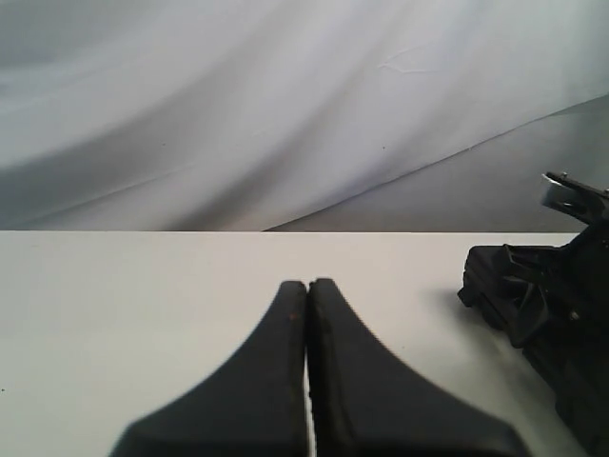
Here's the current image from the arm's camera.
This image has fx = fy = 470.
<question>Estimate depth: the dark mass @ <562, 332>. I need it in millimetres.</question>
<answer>400</answer>
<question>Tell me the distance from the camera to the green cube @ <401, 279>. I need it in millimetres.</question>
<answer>no green cube visible</answer>
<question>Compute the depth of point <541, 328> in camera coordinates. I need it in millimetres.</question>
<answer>406</answer>
